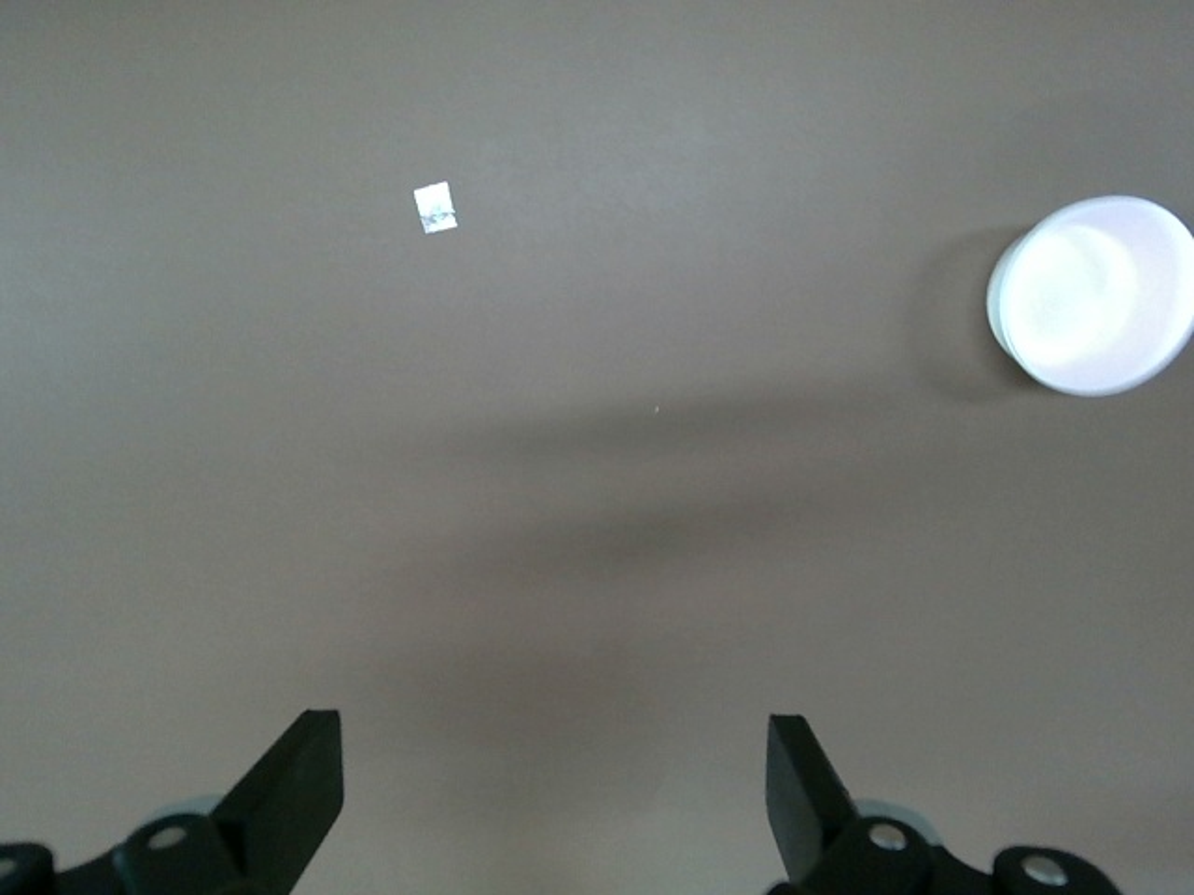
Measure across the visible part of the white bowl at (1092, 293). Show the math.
True size ≈ 12.4 cm
Edge pixels: (1090, 200), (1090, 394)
Apparent size = 394 - 200 = 194 px
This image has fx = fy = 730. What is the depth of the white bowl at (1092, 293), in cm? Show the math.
Distance = focal length × true size / apparent size = 730 × 12.4 / 194 = 46.7 cm
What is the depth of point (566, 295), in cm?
50.6
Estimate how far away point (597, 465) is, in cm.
53.5
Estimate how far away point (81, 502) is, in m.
0.558
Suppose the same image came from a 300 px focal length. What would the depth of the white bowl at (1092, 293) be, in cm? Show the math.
Distance = focal length × true size / apparent size = 300 × 12.4 / 194 = 19.2 cm
